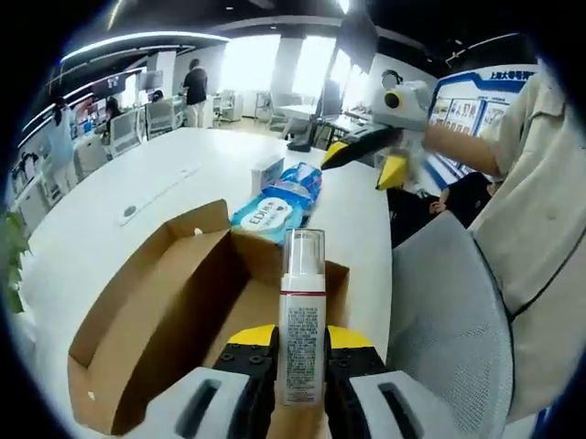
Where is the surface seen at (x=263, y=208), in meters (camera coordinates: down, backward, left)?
(-0.057, -0.357, 0.073)

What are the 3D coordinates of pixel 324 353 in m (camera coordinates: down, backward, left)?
(0.067, -0.097, -0.013)

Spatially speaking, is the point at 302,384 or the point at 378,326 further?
the point at 378,326

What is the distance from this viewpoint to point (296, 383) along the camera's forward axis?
0.290 ft

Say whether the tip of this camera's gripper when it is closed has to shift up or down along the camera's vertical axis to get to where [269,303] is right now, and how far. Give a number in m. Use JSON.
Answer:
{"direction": "down", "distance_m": 0.041}

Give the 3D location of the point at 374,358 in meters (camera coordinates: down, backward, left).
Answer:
(0.053, -0.069, -0.032)

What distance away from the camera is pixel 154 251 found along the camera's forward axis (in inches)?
9.86

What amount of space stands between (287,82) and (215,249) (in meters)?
4.580

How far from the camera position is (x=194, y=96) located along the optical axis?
208.3 cm

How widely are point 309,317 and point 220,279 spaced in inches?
6.41

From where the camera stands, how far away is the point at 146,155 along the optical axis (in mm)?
544

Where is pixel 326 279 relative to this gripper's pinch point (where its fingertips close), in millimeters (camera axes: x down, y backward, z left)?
(-1, -105, -32)

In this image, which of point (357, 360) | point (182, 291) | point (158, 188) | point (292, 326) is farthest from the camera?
point (158, 188)

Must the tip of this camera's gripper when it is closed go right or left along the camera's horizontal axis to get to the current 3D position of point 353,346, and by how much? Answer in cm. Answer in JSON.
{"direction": "right", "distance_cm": 2.8}

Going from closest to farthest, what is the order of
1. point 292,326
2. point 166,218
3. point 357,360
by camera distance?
point 357,360 → point 292,326 → point 166,218

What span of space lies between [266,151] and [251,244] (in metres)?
0.555

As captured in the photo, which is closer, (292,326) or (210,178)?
(292,326)

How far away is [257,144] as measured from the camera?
2.325ft

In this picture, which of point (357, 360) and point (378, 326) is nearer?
point (357, 360)

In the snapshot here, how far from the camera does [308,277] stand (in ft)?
0.373

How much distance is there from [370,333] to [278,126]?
2.638 m

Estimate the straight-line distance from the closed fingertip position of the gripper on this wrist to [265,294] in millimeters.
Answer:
156

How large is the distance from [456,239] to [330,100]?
1016 millimetres

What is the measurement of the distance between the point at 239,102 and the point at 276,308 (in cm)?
477.9

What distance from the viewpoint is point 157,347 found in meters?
0.122

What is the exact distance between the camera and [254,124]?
3599mm

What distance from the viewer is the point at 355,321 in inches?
10.43
